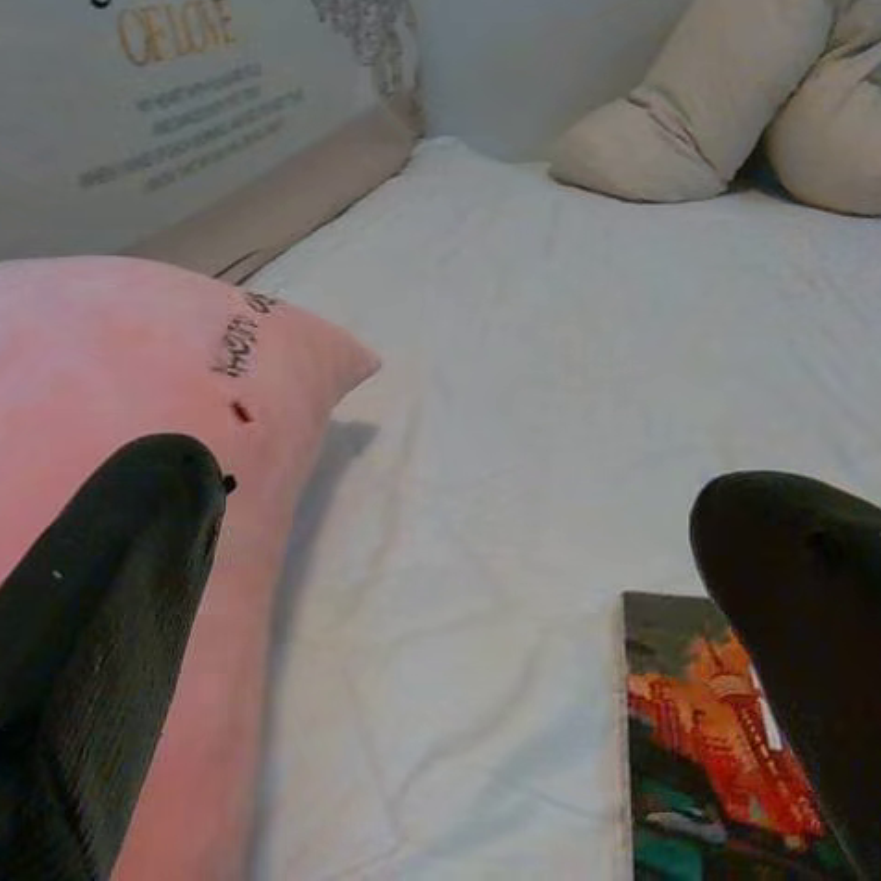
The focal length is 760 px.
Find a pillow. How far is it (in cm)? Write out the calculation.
Position in the image: (670, 141)
Edge pixels: (659, 55), (753, 147)
Span in the image = √((753 - 659)² + (147 - 55)²) = 132 px
Actual span ≈ 18.3 cm
Distance = focal length × actual span / span in the image = 760 × 18.3 / 132 = 105.4 cm
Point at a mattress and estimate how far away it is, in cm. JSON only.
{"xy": [596, 354], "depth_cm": 64.1}
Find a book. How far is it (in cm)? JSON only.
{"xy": [724, 807], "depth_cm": 29.4}
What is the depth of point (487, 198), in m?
1.019
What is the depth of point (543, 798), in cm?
30.3
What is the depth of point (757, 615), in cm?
9.0
